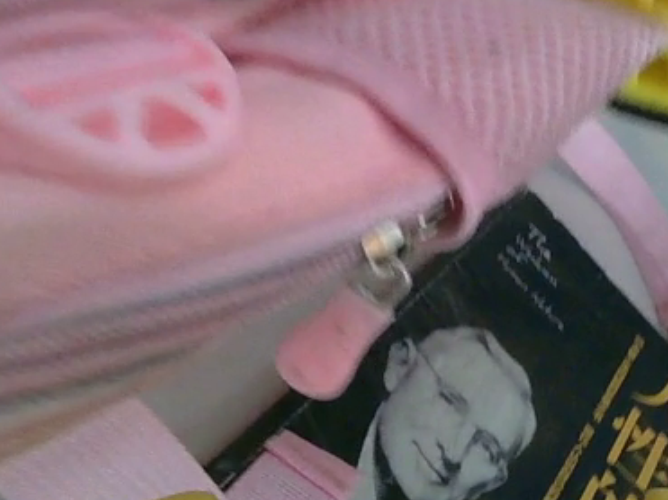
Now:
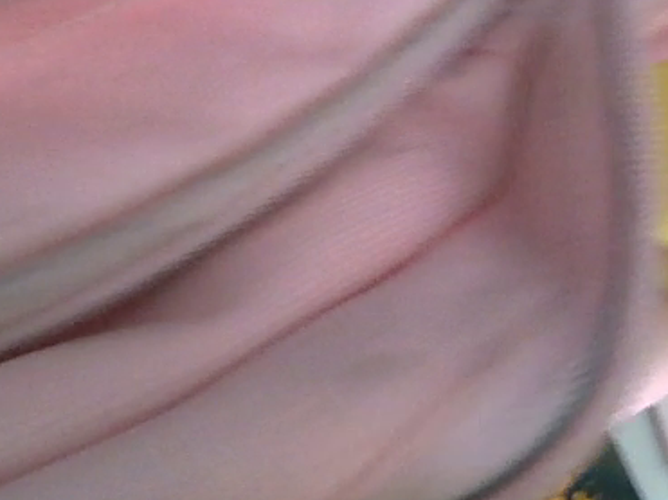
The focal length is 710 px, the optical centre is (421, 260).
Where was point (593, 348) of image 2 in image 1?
moved
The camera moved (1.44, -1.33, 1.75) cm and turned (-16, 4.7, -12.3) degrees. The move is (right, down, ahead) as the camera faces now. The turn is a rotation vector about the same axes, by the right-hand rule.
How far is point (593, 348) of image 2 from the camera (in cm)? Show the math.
Match in image 1: it moved, so can't triangulate
Depth ≈ 8.3 cm
